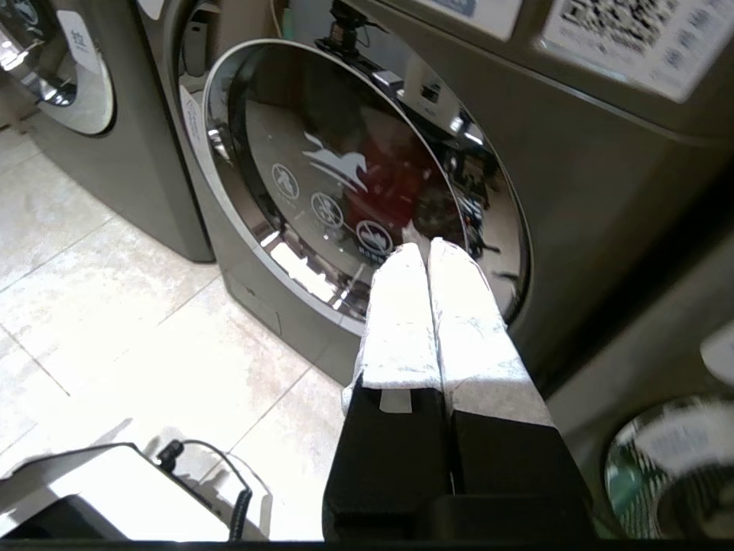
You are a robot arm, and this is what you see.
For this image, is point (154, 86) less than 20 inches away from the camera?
Nope.
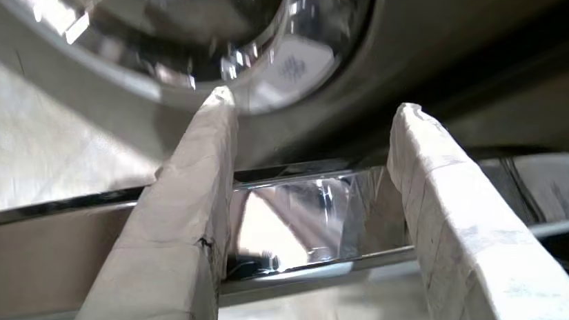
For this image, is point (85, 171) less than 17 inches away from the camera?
Nope.
